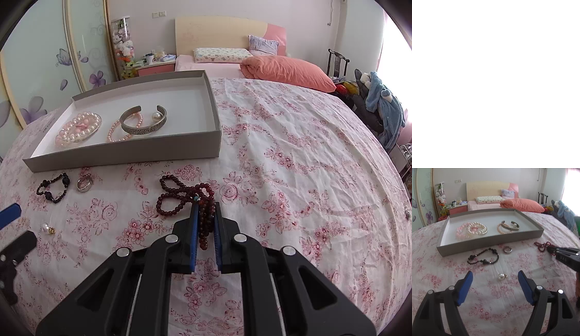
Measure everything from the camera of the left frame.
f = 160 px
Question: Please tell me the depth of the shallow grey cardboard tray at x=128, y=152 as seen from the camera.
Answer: 14.5cm.

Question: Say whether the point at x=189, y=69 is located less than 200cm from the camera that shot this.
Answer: Yes.

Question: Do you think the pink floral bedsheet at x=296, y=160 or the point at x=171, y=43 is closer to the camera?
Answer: The pink floral bedsheet at x=296, y=160.

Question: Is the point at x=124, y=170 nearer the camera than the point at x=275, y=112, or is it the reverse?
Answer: The point at x=124, y=170.

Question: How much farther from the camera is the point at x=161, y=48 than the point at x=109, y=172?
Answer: 140.1cm.

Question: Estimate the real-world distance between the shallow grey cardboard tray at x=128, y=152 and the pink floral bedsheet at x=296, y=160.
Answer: 18.3cm.

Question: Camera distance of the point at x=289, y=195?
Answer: 13.3cm.

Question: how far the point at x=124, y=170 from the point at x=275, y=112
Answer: 23.2cm.

